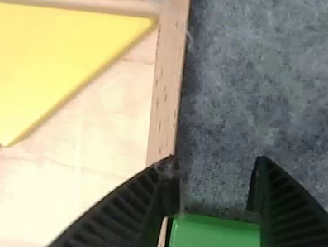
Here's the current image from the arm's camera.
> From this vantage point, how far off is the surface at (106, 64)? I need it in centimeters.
13.3
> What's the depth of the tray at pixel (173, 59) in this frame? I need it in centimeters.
13.0
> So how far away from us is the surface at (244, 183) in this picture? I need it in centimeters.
14.5
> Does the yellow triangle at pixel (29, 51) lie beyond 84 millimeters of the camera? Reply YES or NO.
YES
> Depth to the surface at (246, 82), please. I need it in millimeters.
136
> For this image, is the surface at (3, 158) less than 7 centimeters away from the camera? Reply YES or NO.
NO
